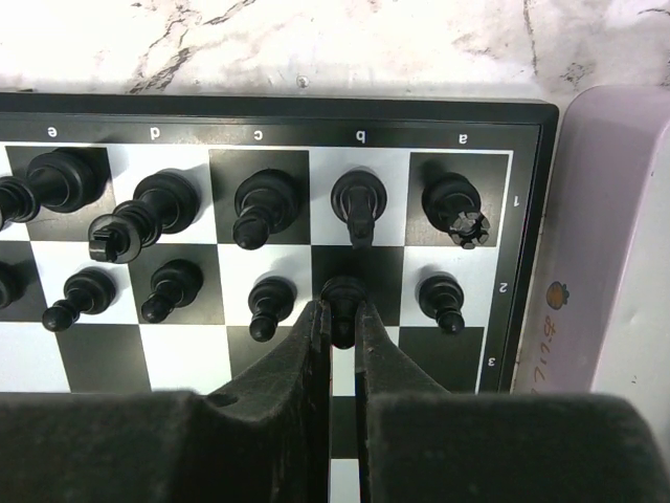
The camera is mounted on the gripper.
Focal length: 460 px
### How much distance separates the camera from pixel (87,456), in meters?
The camera is 0.033 m from pixel (87,456).

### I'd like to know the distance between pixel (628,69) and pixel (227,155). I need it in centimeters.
13.4 cm or so.

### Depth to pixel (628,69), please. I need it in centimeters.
Close to 14.4 cm.

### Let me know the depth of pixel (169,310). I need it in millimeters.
The camera is 145 mm from pixel (169,310).

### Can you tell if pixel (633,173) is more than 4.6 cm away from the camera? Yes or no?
Yes.

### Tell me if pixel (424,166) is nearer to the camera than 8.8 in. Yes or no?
Yes.

